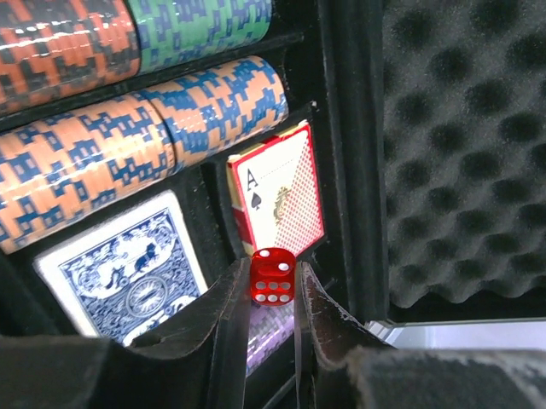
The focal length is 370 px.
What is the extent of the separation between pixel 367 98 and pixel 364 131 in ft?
0.072

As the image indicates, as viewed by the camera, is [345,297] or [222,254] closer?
[222,254]

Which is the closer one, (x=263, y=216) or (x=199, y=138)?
(x=199, y=138)

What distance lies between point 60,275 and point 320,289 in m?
0.115

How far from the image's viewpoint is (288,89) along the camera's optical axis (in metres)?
0.240

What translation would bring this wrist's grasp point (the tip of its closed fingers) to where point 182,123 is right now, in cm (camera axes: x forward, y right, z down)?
(1.0, -3.9, -5.9)

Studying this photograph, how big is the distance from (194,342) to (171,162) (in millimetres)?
105

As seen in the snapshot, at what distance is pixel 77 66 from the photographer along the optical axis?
12.7 cm

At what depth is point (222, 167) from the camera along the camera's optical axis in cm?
20.7

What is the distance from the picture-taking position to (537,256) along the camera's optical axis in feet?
0.982

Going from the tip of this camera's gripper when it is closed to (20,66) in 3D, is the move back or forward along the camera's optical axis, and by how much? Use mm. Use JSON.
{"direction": "back", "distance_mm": 33}

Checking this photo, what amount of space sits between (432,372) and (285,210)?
215 millimetres

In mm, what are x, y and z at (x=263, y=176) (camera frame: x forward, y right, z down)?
(224, -6, -17)

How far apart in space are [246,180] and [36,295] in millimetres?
114

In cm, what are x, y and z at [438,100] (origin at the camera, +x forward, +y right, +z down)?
(24.2, 11.1, -7.0)

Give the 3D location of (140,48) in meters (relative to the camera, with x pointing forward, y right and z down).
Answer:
(0.140, -0.050, -0.058)

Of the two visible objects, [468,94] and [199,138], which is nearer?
[199,138]

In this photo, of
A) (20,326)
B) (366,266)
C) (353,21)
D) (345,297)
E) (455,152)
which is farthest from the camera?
(345,297)

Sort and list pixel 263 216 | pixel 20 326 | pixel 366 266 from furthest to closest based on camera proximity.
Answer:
pixel 366 266
pixel 263 216
pixel 20 326

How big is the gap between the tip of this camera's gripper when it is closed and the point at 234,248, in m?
0.090

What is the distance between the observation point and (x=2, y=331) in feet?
0.423

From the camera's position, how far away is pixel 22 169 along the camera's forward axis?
125 mm

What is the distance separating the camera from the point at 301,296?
0.316 feet

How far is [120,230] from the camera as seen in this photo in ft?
0.566

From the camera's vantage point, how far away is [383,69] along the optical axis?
219mm

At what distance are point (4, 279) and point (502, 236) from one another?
328 mm

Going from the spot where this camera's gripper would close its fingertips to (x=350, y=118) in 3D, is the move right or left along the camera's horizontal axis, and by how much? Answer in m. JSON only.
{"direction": "right", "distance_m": 0.049}
